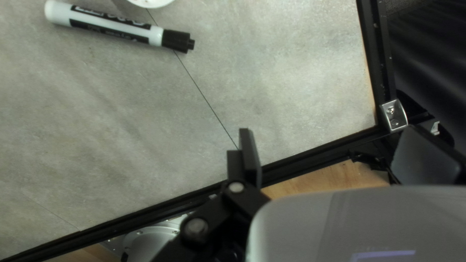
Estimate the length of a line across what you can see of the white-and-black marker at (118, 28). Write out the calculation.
Actual size ~ 1.5 cm
Opposite edges: (116, 36), (121, 17)
Apparent size = sqrt((121 - 116)**2 + (36 - 17)**2) = 20 px
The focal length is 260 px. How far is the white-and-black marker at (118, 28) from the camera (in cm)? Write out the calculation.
Distance from the camera = focal length * actual size / apparent size = 260 * 1.5 / 20 = 19.5 cm
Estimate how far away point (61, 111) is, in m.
0.266
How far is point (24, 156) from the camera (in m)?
0.299
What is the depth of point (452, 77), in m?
0.297
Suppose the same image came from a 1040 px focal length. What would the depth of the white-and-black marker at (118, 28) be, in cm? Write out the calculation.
Distance from the camera = focal length * actual size / apparent size = 1040 * 1.5 / 20 = 78.0 cm
